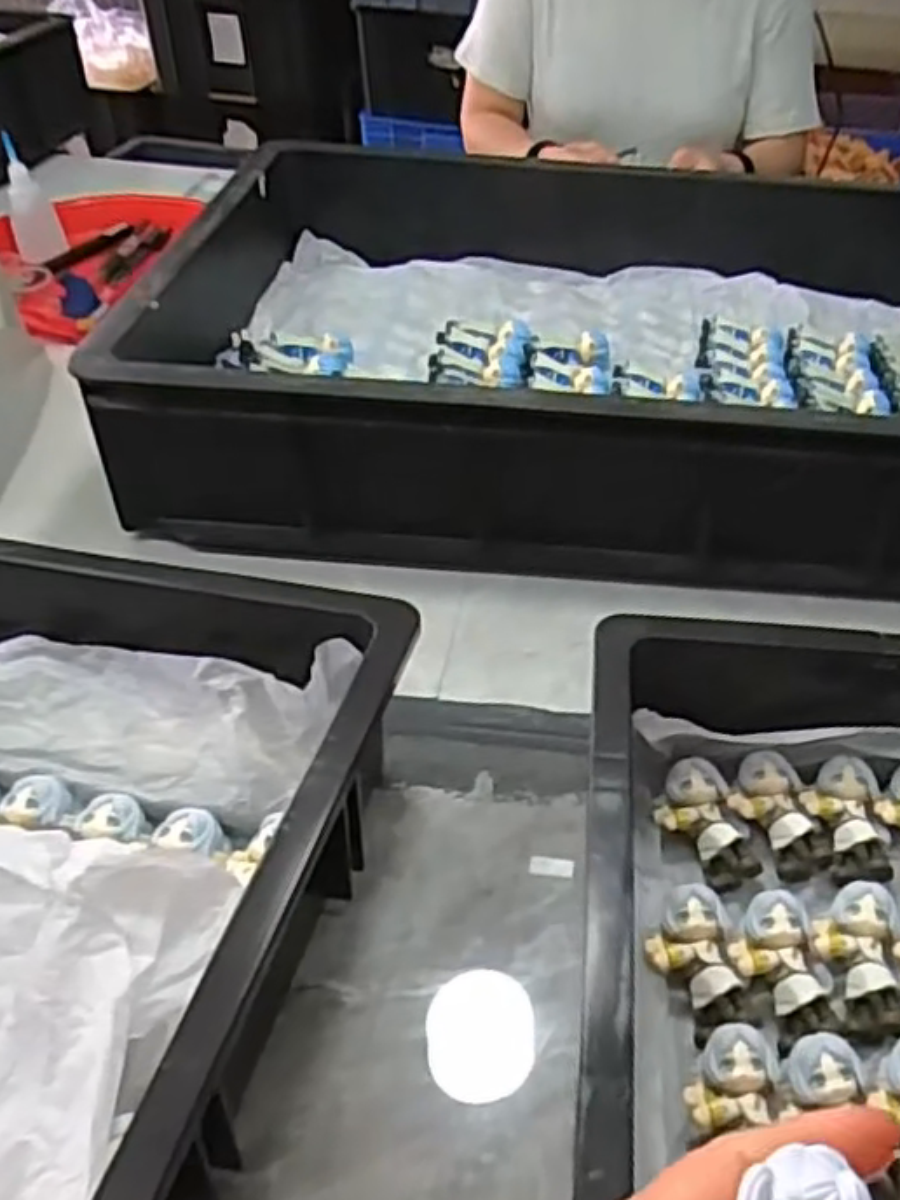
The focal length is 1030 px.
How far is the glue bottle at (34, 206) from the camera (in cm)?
90.9
